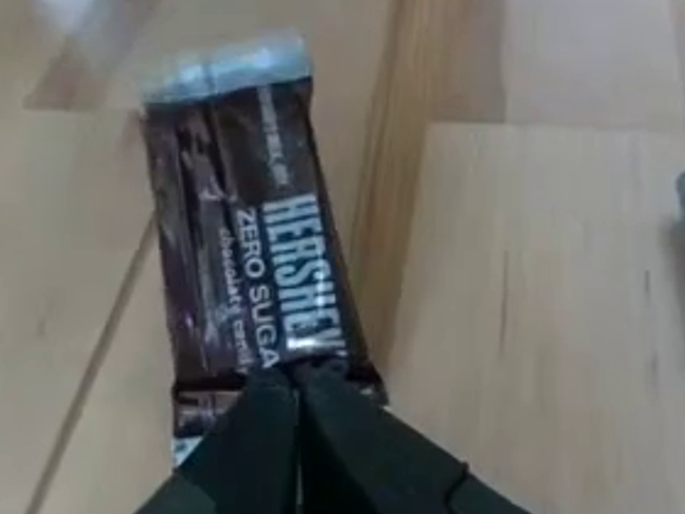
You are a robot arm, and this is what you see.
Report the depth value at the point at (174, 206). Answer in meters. 0.123 meters
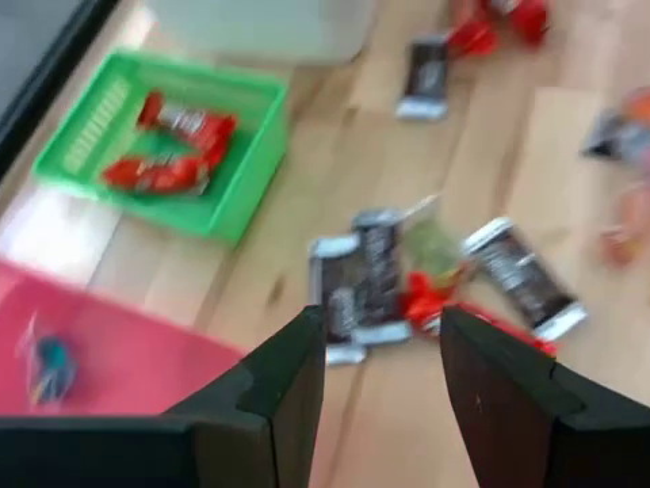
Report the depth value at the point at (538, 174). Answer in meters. 0.284 meters
